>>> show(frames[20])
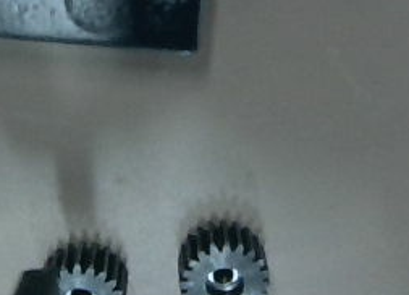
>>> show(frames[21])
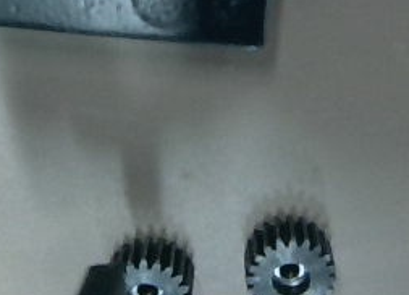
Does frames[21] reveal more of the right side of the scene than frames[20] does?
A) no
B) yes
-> A) no
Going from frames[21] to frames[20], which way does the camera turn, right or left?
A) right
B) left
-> A) right
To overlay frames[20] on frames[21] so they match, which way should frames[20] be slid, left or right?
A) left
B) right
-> B) right
